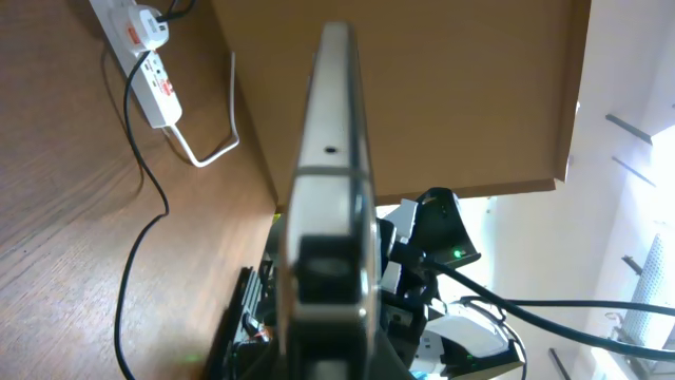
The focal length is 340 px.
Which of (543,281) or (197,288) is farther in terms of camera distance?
(543,281)

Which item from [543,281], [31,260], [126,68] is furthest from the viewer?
[543,281]

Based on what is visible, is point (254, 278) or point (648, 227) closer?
point (254, 278)

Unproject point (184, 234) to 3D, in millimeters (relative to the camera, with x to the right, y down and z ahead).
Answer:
(-236, 67, 523)

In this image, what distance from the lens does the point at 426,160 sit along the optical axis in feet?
2.994

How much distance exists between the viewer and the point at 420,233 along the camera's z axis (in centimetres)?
28.6

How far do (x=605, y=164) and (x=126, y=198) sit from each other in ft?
10.177

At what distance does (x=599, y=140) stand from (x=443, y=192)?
2.848 metres

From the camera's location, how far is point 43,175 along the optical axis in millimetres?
315

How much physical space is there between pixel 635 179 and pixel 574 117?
2381mm

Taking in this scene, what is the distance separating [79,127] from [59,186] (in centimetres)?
7.3

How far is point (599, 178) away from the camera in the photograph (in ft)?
8.510

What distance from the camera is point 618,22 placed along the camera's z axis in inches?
82.91

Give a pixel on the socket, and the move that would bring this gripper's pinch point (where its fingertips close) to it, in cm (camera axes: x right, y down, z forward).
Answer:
(148,62), offset (-25.4, -20.5, 36.1)

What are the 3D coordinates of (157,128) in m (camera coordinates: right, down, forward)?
(-0.264, -0.091, 0.498)

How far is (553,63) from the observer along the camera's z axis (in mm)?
747

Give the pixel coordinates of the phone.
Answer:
(332, 158)

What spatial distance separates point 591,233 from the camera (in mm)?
2812

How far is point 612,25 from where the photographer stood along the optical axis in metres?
2.115
